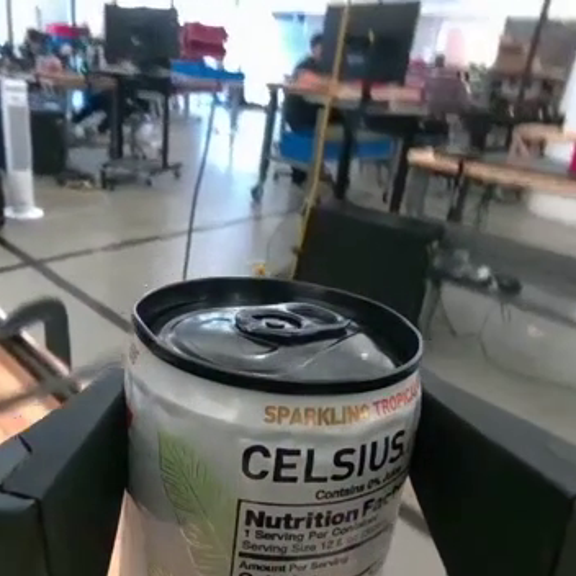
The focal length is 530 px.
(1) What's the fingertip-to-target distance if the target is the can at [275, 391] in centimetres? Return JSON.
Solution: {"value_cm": 3.3}
